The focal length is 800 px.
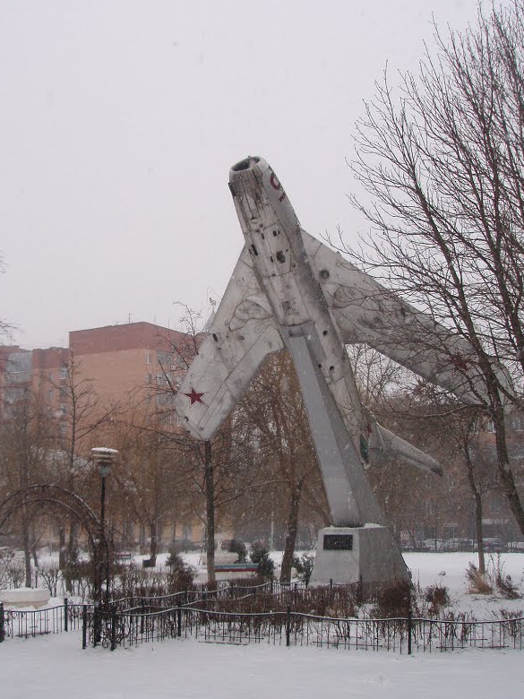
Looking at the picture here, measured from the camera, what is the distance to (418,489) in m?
36.2

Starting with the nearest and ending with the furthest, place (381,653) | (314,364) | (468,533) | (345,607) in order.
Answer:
(381,653), (345,607), (314,364), (468,533)

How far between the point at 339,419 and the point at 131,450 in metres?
19.9

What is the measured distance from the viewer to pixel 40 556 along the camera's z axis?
47544 mm

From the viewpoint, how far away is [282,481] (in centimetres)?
2714

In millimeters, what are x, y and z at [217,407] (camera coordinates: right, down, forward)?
(-1135, 1462, 20287)

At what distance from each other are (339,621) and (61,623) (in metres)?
6.16

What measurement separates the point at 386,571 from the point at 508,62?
1154cm

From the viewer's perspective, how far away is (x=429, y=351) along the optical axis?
60.0 ft

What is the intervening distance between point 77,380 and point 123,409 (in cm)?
1744

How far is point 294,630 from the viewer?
13448 mm

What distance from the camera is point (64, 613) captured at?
14956 mm

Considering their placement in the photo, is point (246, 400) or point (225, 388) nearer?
point (225, 388)

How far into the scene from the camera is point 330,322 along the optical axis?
62.5 ft

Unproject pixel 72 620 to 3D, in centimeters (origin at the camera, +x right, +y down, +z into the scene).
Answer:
(-372, 530, 1578)

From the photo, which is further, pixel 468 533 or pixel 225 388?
pixel 468 533

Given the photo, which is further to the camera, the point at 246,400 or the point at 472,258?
the point at 246,400

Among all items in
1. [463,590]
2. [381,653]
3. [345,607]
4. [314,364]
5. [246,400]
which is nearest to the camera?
[381,653]

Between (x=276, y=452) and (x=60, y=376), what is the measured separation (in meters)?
48.0

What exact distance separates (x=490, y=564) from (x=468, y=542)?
2505 centimetres

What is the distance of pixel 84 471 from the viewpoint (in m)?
28.9

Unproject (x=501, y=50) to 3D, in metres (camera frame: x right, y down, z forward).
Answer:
(4.40, -5.50, 14.59)

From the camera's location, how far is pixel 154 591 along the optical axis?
18419 mm
